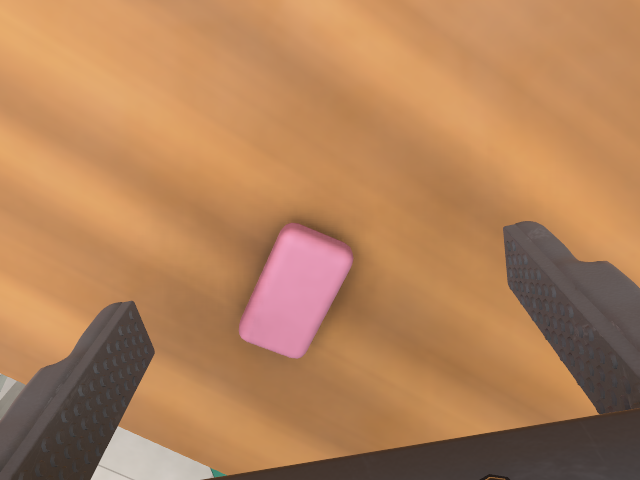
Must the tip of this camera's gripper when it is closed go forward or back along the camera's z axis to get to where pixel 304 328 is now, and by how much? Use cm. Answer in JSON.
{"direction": "forward", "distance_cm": 3.2}

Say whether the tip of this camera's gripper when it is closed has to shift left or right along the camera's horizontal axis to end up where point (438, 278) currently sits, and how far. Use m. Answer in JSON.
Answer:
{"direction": "right", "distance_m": 0.045}

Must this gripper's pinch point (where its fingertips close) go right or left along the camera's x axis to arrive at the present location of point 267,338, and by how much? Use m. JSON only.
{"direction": "left", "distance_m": 0.019}

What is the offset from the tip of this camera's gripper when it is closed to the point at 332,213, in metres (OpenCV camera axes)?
(0.005, -0.025, 0.029)

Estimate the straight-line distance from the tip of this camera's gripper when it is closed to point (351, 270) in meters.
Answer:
0.04

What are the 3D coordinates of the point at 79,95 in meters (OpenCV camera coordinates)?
(-0.079, -0.047, 0.165)

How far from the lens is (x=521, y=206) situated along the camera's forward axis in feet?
0.59

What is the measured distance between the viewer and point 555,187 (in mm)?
177

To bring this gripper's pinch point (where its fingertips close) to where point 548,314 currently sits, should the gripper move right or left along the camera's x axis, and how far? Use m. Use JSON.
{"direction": "right", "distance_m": 0.054}

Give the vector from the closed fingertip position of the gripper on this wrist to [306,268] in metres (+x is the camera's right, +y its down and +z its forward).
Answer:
(-0.004, -0.006, 0.022)

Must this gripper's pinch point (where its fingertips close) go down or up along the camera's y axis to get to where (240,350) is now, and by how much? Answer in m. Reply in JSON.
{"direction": "down", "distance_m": 0.029}

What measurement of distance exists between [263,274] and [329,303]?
0.03 meters

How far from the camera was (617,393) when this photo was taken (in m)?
0.09

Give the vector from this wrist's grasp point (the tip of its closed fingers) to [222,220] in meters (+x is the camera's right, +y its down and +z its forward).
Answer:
(-0.035, -0.023, 0.030)

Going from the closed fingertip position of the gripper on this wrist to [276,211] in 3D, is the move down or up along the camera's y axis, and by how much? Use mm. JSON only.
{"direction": "up", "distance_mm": 26}

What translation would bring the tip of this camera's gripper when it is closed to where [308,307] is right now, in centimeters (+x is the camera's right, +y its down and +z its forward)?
(-0.4, 0.8, 2.9)

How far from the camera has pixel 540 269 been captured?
11.8 cm

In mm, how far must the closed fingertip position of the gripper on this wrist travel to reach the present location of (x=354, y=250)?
39

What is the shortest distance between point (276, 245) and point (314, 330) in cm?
3.6

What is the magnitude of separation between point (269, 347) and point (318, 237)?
0.05 metres
